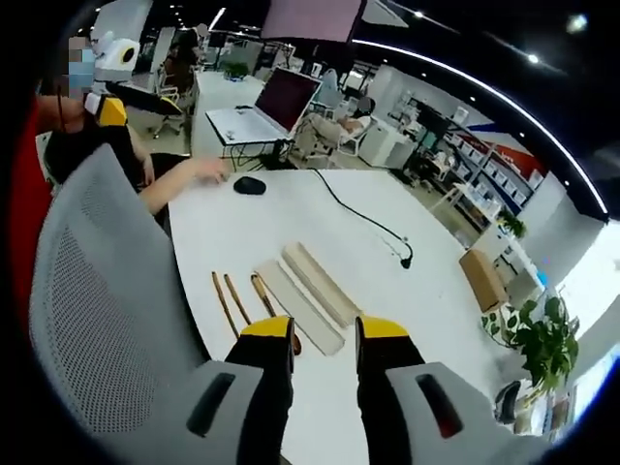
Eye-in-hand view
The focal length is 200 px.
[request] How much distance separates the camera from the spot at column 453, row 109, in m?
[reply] 4.228 metres
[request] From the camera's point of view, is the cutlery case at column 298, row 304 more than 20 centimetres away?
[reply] yep
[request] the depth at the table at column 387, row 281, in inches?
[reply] 21.4 inches
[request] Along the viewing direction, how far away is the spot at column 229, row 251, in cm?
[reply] 42.4 centimetres
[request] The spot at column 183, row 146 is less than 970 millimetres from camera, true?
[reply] nope
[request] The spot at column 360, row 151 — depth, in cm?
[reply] 373.5 centimetres
